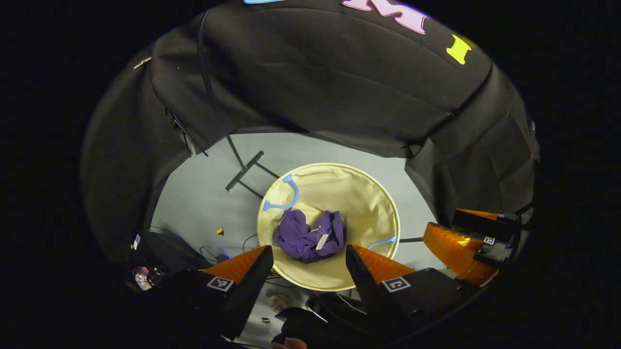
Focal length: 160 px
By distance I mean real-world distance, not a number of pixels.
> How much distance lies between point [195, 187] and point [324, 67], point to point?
0.827 meters.
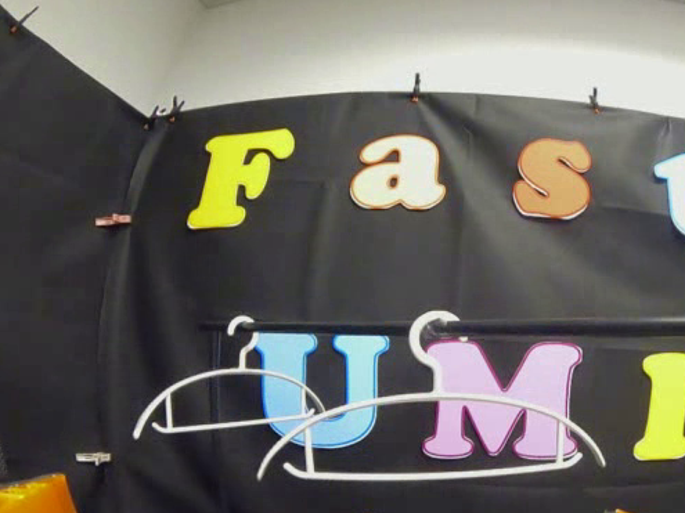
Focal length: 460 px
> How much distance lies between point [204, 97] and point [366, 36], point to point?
0.678 meters.
